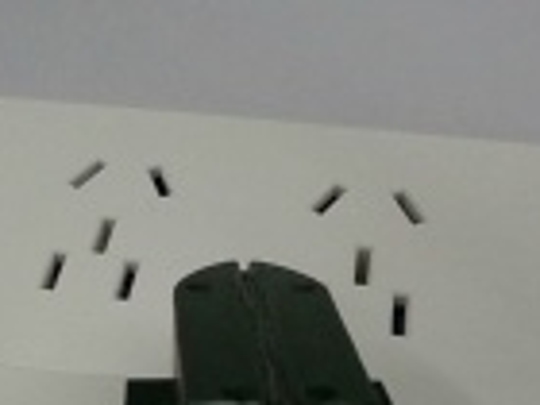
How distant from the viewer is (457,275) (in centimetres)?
13.8

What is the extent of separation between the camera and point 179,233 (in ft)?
0.47

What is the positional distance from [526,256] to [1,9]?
0.16 metres

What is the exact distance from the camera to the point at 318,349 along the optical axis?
0.269 feet

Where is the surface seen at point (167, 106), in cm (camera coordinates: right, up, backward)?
(-2.5, 2.3, -20.4)

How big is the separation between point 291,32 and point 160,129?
74 millimetres

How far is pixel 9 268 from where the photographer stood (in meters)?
0.14

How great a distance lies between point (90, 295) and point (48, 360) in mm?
14

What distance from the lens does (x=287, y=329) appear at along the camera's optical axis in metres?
0.09

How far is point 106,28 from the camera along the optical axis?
226mm

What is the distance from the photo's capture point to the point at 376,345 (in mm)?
128

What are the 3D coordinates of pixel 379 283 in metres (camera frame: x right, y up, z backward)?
(0.017, -0.013, -0.136)

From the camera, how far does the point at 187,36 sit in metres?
0.22

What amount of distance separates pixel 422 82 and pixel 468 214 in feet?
0.23

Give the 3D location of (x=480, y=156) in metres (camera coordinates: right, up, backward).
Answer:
(0.037, 0.008, -0.157)

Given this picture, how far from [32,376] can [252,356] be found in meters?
0.05

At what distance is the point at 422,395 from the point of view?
12.2 cm

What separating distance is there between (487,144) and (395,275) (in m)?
0.04
